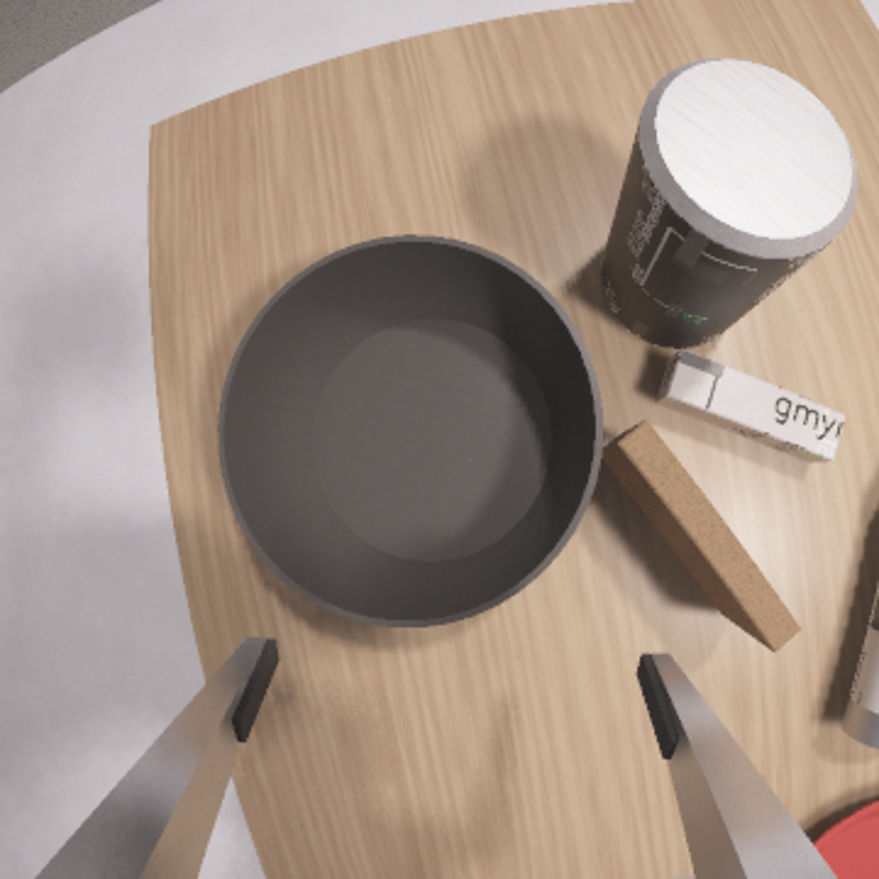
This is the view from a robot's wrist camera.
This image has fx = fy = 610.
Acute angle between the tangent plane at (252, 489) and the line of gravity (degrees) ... 4
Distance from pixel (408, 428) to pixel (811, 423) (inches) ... 6.7
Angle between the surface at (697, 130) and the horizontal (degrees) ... 0
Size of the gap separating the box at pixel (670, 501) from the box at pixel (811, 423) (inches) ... 0.8
